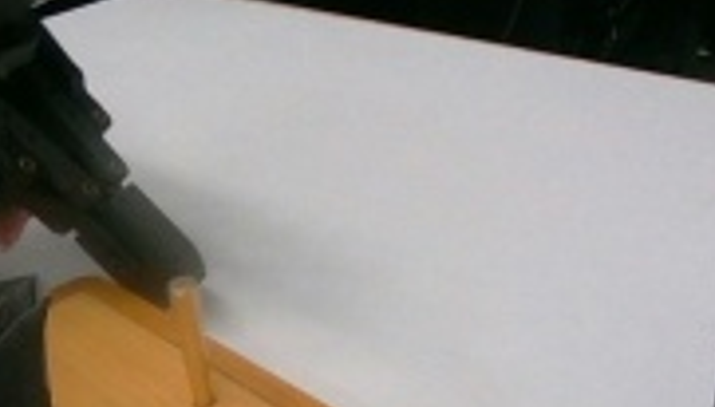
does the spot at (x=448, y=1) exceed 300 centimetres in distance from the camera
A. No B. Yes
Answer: A. No
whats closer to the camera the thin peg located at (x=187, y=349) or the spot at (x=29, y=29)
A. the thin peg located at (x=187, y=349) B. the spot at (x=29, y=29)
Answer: A. the thin peg located at (x=187, y=349)
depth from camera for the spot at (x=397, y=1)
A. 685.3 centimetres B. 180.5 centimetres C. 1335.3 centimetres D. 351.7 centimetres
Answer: B. 180.5 centimetres
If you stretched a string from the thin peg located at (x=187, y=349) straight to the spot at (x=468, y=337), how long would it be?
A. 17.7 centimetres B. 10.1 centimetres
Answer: B. 10.1 centimetres
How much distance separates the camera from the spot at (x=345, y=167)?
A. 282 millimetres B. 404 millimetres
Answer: B. 404 millimetres
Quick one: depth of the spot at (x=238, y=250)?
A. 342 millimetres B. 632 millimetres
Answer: A. 342 millimetres
